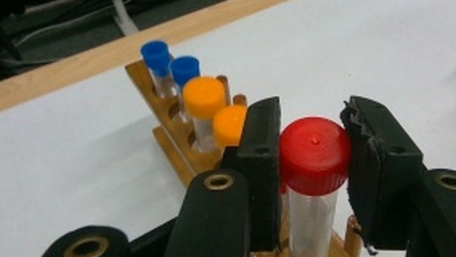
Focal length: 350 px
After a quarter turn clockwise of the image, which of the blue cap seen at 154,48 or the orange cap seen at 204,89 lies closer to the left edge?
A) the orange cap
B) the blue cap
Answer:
A
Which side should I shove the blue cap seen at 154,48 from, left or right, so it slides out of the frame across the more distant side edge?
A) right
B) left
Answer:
B
